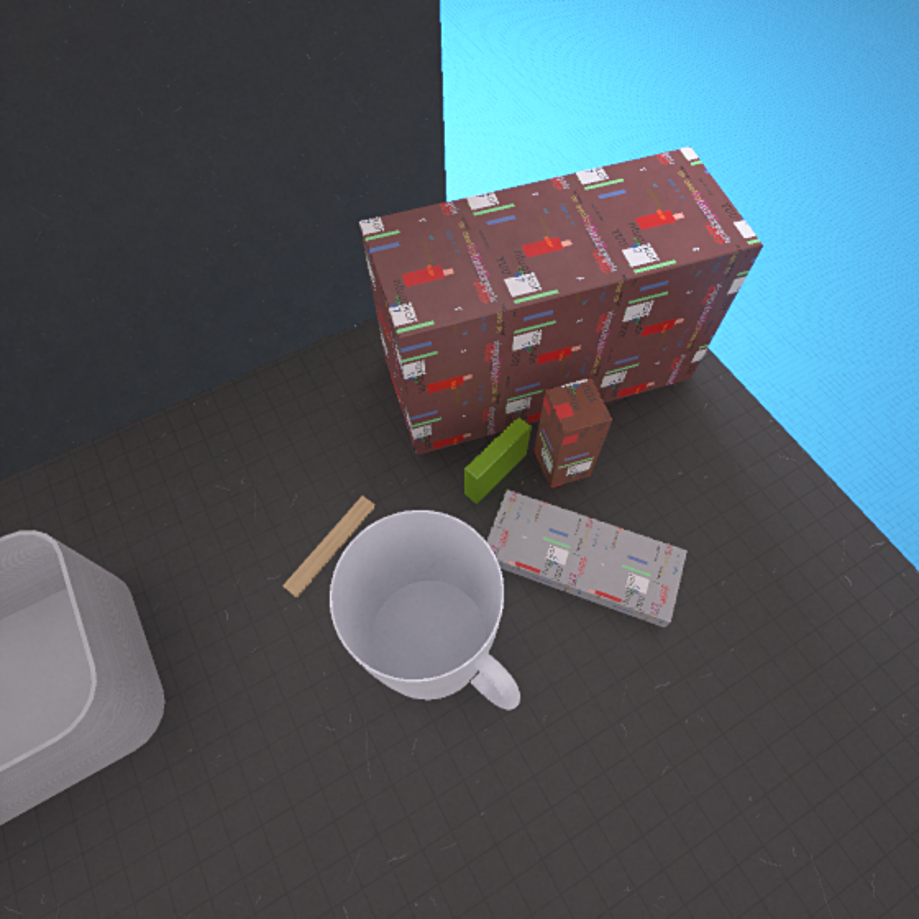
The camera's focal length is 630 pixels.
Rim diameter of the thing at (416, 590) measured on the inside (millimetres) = 89
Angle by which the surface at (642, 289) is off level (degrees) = 90
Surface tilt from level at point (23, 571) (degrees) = 90
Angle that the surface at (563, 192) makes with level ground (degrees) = 0
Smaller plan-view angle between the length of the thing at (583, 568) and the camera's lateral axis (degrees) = 21
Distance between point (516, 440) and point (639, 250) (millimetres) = 150
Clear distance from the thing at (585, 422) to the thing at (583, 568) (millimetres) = 20
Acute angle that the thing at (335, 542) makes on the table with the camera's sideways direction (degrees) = 54
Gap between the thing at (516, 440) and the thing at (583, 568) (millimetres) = 13
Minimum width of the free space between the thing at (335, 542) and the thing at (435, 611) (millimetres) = 51
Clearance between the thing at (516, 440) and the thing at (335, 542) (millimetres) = 68
